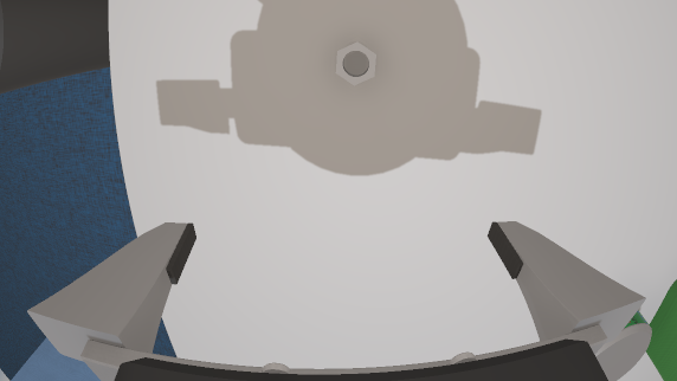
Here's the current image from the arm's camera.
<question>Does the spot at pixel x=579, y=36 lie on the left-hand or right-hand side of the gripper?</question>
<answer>Right, judging by the image.</answer>
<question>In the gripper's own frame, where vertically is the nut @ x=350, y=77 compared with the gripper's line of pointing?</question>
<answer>Target offset 0.039 m up.</answer>
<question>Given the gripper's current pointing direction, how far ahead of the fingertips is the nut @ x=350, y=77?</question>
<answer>0.052 m or so.</answer>
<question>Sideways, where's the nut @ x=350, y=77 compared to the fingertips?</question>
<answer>Roughly 0.004 m right for the nut @ x=350, y=77.</answer>
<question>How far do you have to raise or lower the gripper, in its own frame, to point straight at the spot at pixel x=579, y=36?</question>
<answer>0.069 m up in the tool frame.</answer>
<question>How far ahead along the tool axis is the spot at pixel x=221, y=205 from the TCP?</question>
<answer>0.061 m.</answer>
